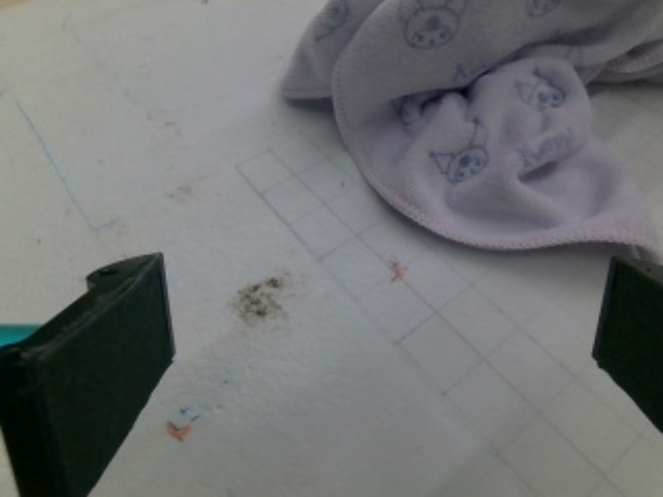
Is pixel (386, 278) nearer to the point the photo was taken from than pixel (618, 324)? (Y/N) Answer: N
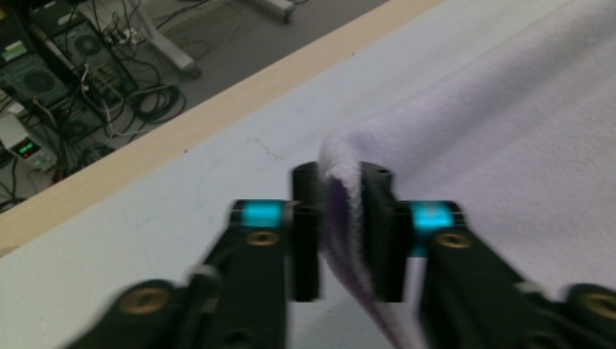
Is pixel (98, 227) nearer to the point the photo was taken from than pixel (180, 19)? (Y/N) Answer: Y
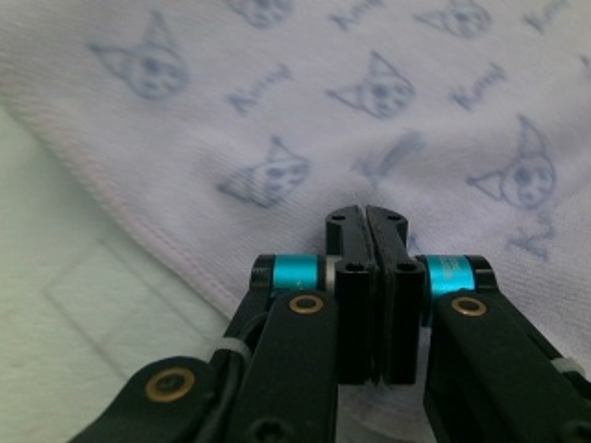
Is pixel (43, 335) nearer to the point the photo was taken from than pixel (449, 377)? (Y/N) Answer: N
